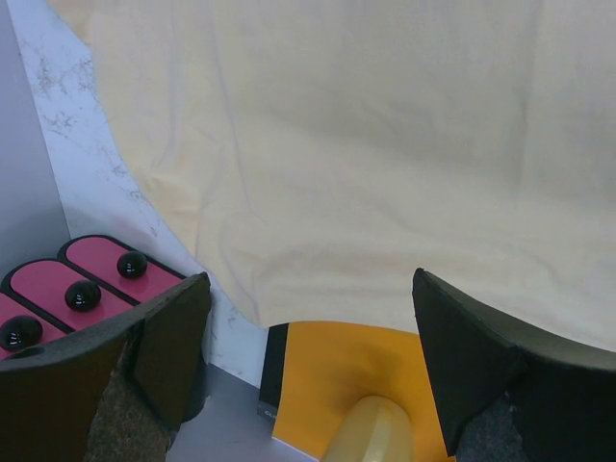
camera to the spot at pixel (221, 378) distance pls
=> ~19.7 inches.
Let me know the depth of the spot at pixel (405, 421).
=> ~14.1 inches.
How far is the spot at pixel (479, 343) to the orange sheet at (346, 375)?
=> ~12.5 inches.
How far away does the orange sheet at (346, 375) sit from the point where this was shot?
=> ~15.1 inches.
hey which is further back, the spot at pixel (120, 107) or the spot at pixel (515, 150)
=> The spot at pixel (120, 107).
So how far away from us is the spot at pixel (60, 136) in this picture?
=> ~16.5 inches.
